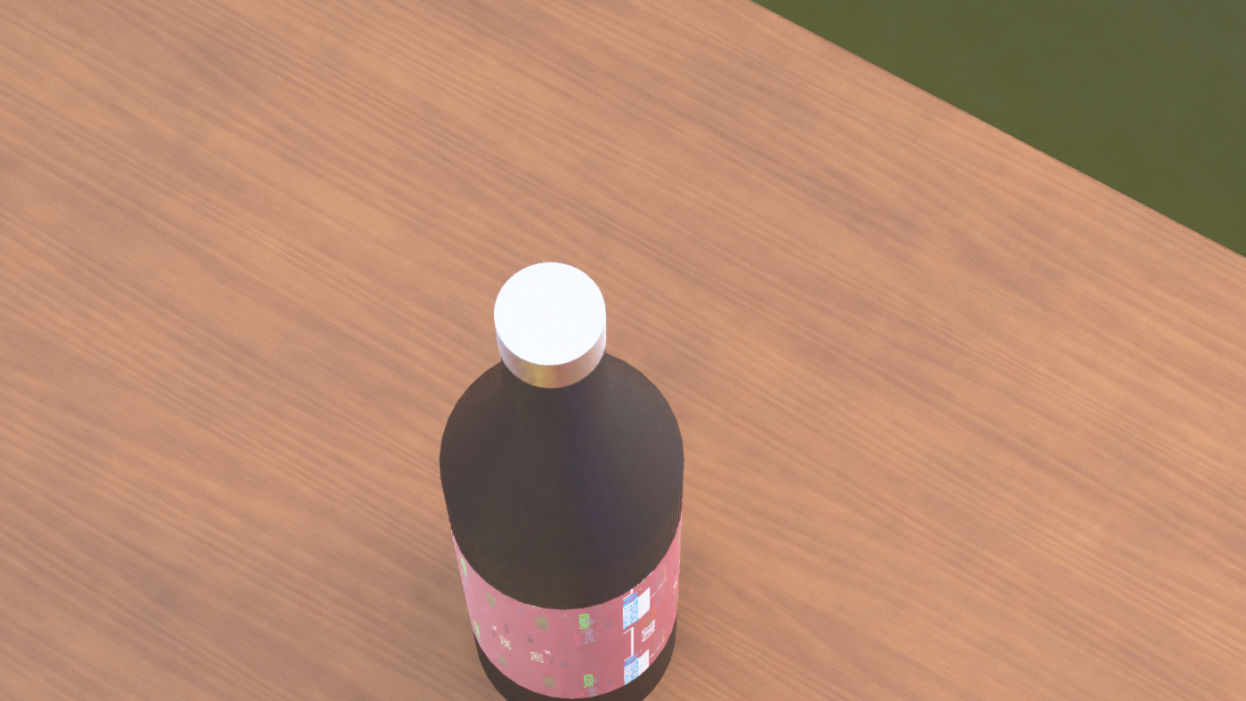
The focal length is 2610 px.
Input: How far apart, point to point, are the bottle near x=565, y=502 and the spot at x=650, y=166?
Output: My estimate is 30.8 centimetres.
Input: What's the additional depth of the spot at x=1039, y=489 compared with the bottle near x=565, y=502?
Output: 22.9 centimetres behind.
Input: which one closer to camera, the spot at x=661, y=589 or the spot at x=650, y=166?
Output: The spot at x=661, y=589, by the look of it.
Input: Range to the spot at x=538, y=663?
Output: 89.3 centimetres or so.
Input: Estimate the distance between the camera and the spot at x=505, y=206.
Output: It's 104.9 centimetres away.
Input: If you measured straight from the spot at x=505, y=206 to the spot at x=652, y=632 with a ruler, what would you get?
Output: Best guess: 22.3 centimetres.
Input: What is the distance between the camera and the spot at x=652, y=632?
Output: It's roughly 89.9 centimetres from the lens.
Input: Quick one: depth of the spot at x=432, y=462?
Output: Its depth is about 100.8 centimetres.
